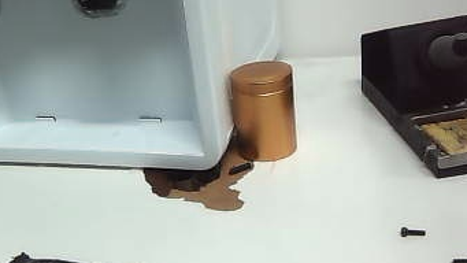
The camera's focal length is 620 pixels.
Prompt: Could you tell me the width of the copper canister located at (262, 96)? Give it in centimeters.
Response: 4.3 centimeters

